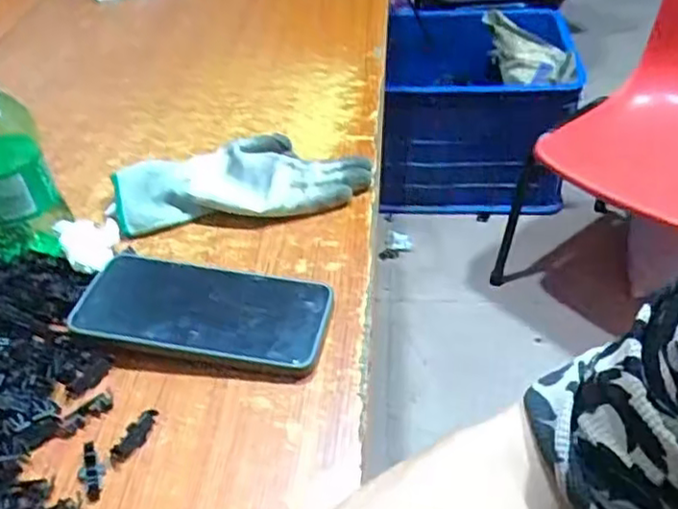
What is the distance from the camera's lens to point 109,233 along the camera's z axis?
505mm

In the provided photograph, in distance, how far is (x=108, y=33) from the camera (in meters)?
0.859

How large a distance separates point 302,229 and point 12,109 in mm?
224

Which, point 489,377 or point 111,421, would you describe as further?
point 489,377

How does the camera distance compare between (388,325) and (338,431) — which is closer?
(338,431)

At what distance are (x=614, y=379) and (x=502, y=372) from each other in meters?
0.991

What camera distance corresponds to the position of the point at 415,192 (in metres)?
1.589

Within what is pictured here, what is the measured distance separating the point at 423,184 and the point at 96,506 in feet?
4.249

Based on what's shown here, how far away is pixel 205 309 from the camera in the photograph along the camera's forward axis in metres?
0.451

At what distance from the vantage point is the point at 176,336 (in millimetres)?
433

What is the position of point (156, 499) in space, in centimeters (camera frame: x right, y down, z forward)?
(-9.8, 13.2, 36.2)

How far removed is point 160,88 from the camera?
78.0 centimetres

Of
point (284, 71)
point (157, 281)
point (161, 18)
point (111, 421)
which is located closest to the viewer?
point (111, 421)

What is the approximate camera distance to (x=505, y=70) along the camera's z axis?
1883mm

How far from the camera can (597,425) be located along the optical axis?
11.73 inches

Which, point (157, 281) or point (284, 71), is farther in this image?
point (284, 71)

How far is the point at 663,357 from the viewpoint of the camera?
0.274m

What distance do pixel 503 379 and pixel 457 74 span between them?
1.040 metres

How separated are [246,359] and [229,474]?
7.4cm

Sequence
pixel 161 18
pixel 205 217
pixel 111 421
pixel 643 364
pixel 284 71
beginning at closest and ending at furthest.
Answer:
pixel 643 364, pixel 111 421, pixel 205 217, pixel 284 71, pixel 161 18

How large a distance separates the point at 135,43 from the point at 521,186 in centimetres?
95.3

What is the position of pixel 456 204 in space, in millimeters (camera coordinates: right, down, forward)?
(281, -120, 1609)

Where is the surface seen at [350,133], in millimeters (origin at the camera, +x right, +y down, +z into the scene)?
(11, -115, 645)
